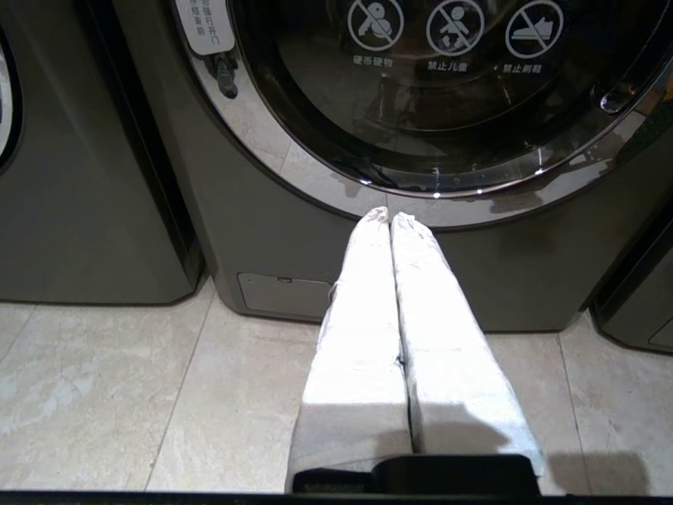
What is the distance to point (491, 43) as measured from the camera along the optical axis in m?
0.437

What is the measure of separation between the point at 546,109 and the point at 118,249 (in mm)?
642

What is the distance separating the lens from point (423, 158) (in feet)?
1.799

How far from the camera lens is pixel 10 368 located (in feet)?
2.660

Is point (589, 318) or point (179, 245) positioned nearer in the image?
point (179, 245)

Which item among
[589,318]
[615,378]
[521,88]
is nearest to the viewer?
[521,88]

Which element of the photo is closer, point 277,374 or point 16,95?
point 16,95

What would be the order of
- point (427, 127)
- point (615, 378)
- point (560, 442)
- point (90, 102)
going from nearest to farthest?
point (427, 127)
point (90, 102)
point (560, 442)
point (615, 378)

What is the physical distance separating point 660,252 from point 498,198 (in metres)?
0.302

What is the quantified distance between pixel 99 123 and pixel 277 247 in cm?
27.9

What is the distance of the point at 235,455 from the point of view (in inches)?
28.13

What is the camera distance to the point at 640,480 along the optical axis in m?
0.677

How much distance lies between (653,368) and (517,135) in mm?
565

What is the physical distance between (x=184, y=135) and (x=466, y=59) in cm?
32.8

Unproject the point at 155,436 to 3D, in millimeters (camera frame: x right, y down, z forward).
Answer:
(-288, 293, 736)

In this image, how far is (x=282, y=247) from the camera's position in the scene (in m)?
0.686

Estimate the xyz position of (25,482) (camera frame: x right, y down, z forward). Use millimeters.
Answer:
(-472, 349, 703)

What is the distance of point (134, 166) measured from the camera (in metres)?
0.641

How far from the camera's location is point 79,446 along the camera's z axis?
727 mm

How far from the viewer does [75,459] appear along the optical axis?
2.346 ft

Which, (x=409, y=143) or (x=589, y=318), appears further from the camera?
(x=589, y=318)

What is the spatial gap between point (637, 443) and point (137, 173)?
0.863 m

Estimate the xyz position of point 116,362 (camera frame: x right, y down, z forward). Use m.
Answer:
(-0.387, 0.192, 0.815)
